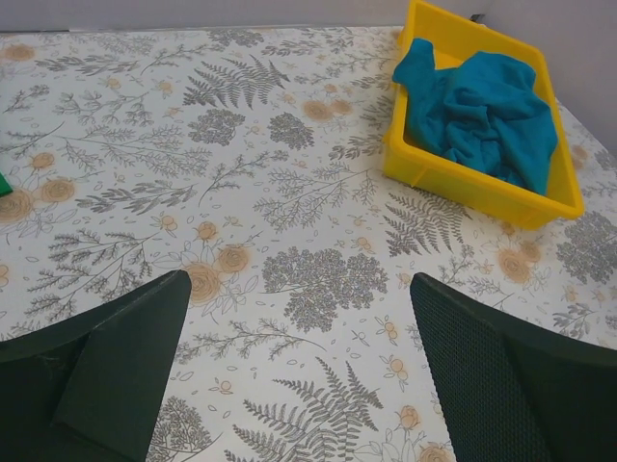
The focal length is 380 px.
Operator: Who's closer to the camera, point <614, 114> or point <26, 429>?
1: point <614, 114>
2: point <26, 429>
Robot: 2
Operator: Tell me the distance from the viewpoint to point <234, 197>.
1: 16 centimetres
2: 25 centimetres
3: 40 centimetres
4: 63 centimetres
Robot: 3
Operator: depth check: point <167, 290> vs point <347, 97>, which is farther
1: point <347, 97>
2: point <167, 290>
Robot: 1
Operator: How far does the camera sit from point <108, 77>?
1: 69 centimetres
2: 28 centimetres
3: 44 centimetres
Robot: 3
Operator: From this vantage point, how far off is point <46, 70>?
1: 42 centimetres
2: 61 centimetres
Robot: 1
Operator: Measure how far point <108, 77> and point <234, 197> are from each other.
1: 22 centimetres
2: 34 centimetres
3: 14 centimetres
Robot: 1
